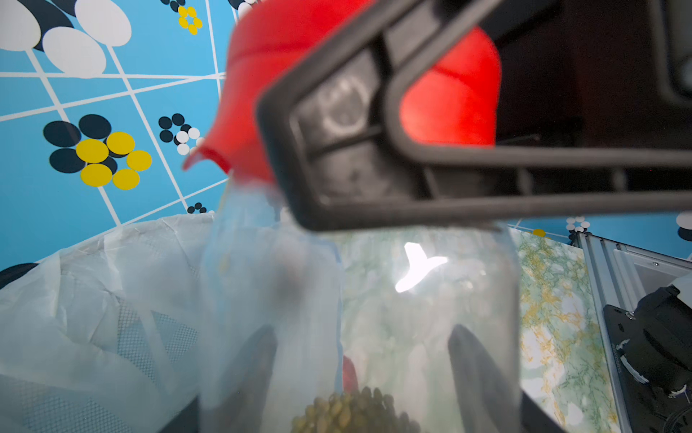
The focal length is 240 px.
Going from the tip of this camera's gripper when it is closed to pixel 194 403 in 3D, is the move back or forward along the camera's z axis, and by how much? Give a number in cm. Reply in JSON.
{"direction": "back", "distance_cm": 3.5}

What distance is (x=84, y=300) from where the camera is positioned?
0.22 metres

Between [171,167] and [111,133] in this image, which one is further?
[171,167]

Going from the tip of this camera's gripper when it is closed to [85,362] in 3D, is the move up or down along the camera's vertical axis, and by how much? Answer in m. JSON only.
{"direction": "down", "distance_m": 0.085}

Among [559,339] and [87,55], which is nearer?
[87,55]

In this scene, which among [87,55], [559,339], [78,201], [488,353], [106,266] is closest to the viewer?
[488,353]

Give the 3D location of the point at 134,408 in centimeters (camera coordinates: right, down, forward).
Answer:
(-24.4, 21.0, 26.5)

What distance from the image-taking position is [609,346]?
0.40 meters

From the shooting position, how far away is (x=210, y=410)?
6.0 cm

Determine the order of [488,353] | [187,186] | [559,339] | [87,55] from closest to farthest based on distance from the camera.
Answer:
[488,353]
[87,55]
[559,339]
[187,186]

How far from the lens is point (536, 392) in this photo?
35.7cm

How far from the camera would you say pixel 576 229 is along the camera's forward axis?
634 millimetres

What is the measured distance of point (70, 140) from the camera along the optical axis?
1.102ft

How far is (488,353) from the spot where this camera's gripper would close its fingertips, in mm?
165

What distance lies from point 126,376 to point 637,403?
2.121ft

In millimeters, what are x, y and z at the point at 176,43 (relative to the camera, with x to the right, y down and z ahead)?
(-298, -246, 396)

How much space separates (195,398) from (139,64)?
0.49 m

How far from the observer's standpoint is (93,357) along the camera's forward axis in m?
0.23

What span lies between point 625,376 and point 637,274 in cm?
27.9

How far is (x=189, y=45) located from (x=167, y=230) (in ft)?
1.09

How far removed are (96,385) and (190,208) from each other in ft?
1.06

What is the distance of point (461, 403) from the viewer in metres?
0.08

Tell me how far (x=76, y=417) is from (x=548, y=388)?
0.56 metres

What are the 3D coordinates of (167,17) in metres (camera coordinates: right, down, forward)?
(-0.299, -0.271, 0.377)

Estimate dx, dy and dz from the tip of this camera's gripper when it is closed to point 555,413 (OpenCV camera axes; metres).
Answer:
(0.275, 0.225, 0.243)

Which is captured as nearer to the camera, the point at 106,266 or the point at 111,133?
the point at 106,266

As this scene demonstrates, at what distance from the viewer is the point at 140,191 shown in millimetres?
419
